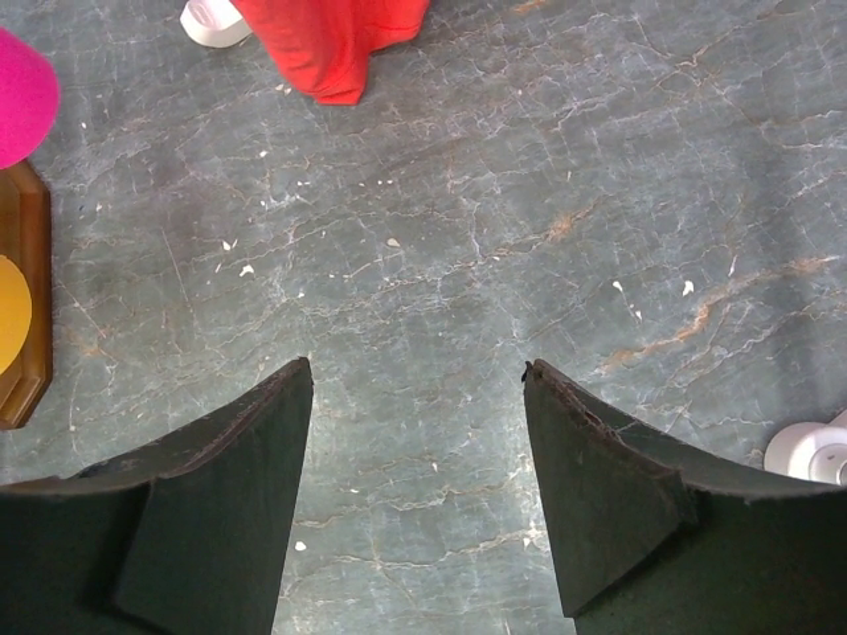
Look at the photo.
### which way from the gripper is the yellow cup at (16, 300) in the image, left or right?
Left

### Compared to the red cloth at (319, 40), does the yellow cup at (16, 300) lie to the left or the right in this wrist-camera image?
Left

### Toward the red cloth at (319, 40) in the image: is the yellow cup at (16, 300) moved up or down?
Up

